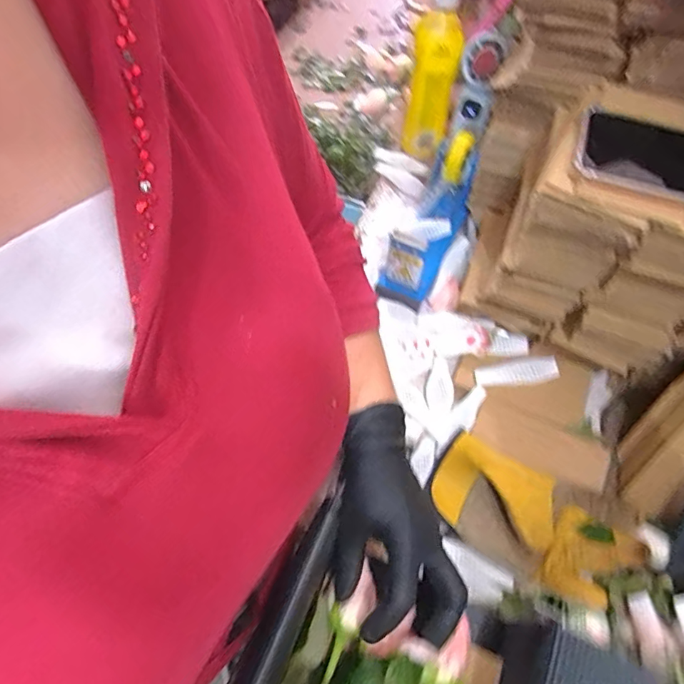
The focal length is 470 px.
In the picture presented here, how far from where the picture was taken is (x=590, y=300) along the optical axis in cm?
45.9

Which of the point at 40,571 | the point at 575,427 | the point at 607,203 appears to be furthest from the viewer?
the point at 575,427

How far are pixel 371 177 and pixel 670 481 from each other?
0.54 meters

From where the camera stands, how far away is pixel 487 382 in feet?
1.77

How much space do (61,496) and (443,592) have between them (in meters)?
0.25

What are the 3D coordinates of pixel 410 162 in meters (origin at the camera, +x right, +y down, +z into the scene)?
(0.105, -0.276, 0.726)

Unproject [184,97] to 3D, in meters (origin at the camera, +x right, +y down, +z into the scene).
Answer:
(-0.060, -0.093, 0.179)

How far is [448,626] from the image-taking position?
0.30m

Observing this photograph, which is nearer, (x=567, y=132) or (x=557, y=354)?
(x=567, y=132)

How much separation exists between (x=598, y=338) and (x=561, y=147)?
8.15 inches

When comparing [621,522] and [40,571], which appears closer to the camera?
[40,571]

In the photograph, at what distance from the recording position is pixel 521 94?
1.621 ft

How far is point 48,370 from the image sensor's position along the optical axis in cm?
15.1

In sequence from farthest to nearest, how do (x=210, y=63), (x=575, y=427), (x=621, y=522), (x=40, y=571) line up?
1. (x=575, y=427)
2. (x=621, y=522)
3. (x=210, y=63)
4. (x=40, y=571)

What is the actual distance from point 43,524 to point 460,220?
2.026 feet

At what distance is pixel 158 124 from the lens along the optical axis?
168 mm

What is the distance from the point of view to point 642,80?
428mm

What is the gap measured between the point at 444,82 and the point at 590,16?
236 millimetres

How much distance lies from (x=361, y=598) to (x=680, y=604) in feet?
0.85

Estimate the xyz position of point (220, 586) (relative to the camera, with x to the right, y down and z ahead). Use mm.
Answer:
(-50, 101, 195)

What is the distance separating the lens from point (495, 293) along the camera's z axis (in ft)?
1.64

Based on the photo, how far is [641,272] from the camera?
1.336 feet

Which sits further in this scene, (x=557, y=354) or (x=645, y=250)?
(x=557, y=354)
